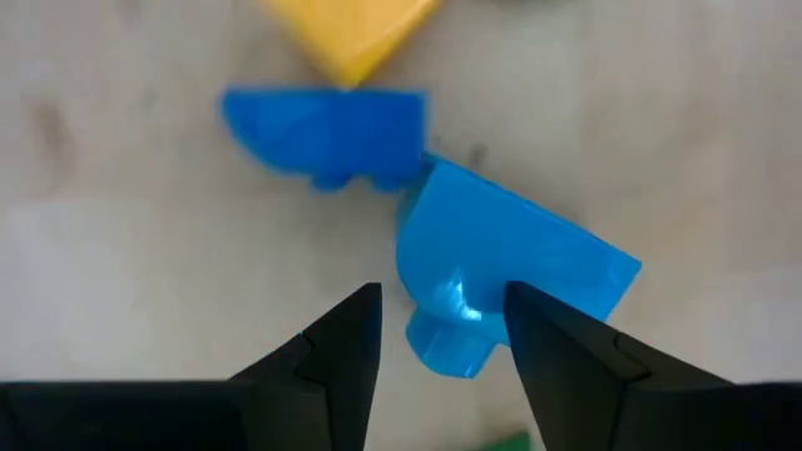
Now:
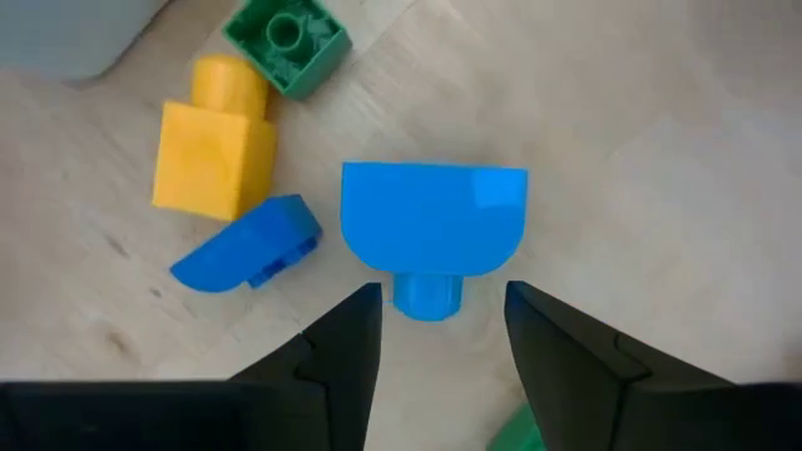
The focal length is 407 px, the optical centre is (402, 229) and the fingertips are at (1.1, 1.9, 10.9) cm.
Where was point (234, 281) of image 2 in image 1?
[302, 165]
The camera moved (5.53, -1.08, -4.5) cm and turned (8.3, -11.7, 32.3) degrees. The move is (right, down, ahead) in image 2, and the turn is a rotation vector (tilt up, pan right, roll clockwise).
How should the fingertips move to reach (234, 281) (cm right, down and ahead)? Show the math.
Same point in image 1: (302, 165)
Lens distortion: small
Without the rotation = (302, 165) rotated by (-8.3, 11.7, -32.3) degrees = (381, 261)
Parallax in x = 381 - 234 = 147 px
Pixels from centre = 381 - 402 = -21 px
Depth = (focal length · move right - pixels from centre · move ahead) / parallax = (407 · 5.53 - (-21) · (-4.5)) / 147 = (2250.71 - 94.5) / 147 = 2156.21 / 147 = 14.7 cm
Right of the camera = (x - centre x) · depth / focal length = (234 - 402) · 14.7 / 407 = -6.1 cm
Down from the camera = (y - centre y) · depth / focal length = (281 - 229) · 14.7 / 407 = 1.9 cm
Offset = (right, down, depth) - fingertips = (-6.1, 1.9, 14.7) - (1.1, 1.9, 10.9) = (-7.2, 0.0, 3.8) cm
Would closing now pinch that exact spot? no
